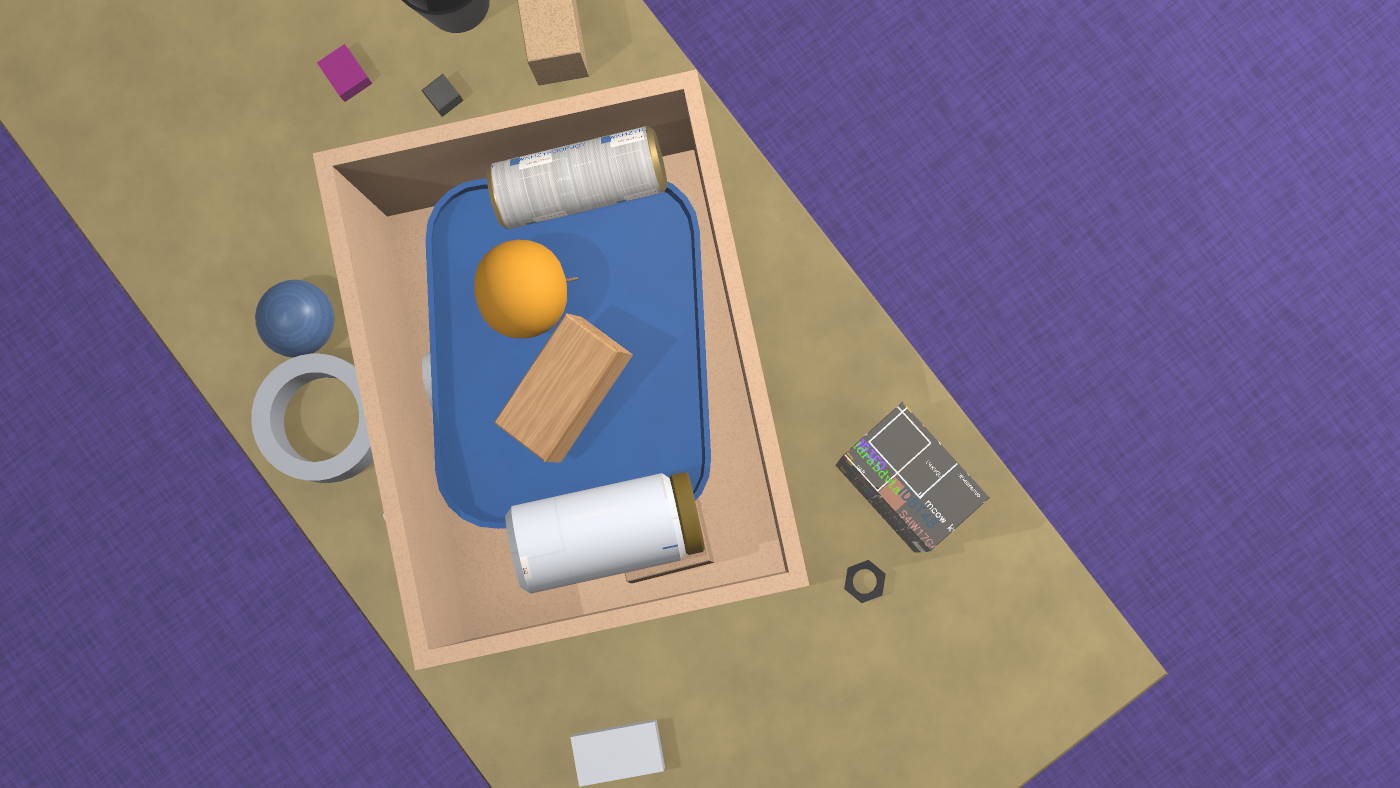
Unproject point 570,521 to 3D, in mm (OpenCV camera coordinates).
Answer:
(-98, 97, 1464)

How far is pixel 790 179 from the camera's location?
7.884 ft

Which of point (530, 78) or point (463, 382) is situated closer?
point (463, 382)

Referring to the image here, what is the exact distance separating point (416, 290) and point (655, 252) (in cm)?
24.0

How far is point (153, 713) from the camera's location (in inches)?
93.35

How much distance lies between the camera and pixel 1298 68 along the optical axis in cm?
239.5

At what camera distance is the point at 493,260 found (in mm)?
1490

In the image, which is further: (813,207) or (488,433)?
(813,207)

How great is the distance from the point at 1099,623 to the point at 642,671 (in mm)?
391

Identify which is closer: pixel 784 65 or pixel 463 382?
pixel 463 382

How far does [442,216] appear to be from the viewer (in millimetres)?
1552

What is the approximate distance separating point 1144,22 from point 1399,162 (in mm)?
357

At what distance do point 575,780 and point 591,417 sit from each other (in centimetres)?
32.3

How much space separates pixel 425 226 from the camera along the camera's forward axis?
1687 millimetres

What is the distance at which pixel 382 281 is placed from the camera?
1590mm

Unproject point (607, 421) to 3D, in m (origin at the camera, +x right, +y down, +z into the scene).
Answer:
(-0.075, 0.022, 1.558)

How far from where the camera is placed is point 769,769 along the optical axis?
1640 millimetres
